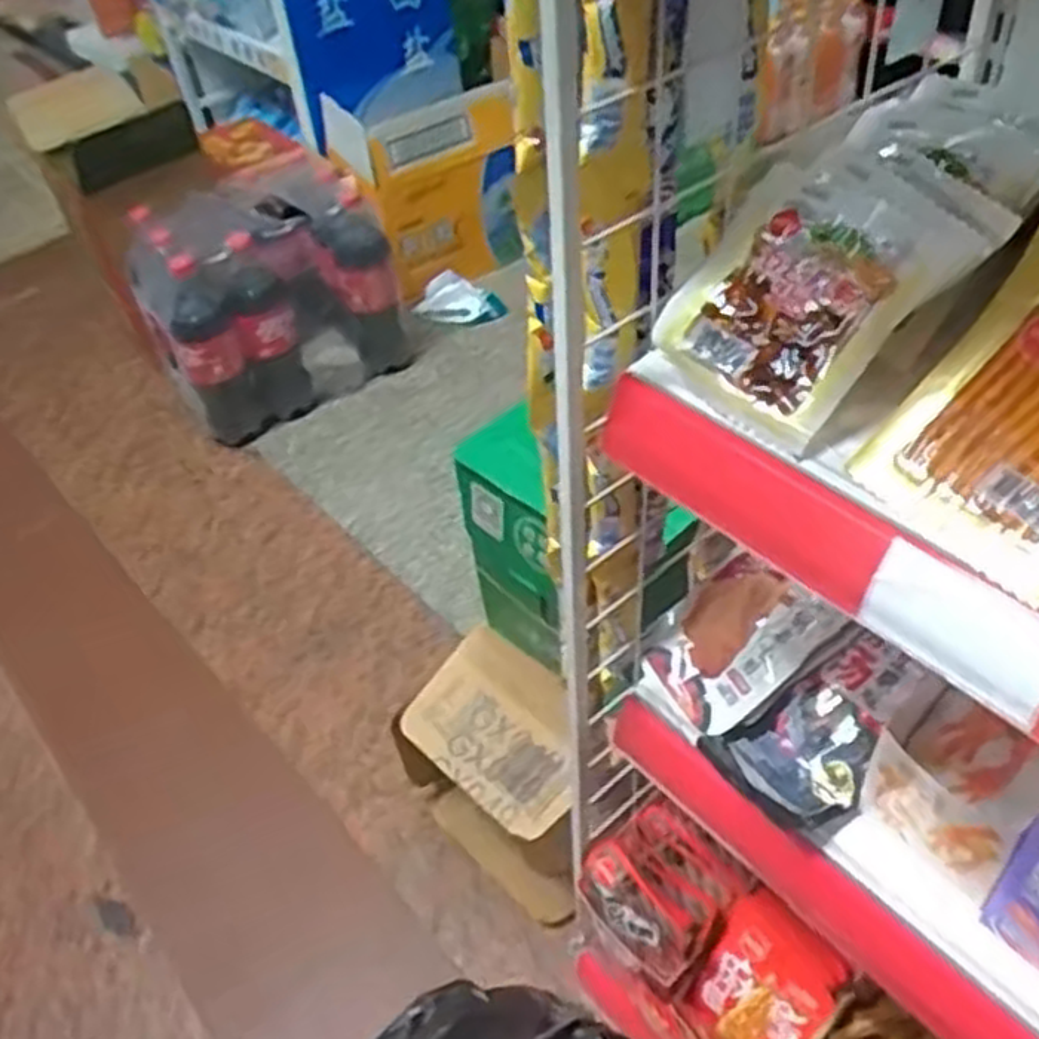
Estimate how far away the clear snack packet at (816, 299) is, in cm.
44.1
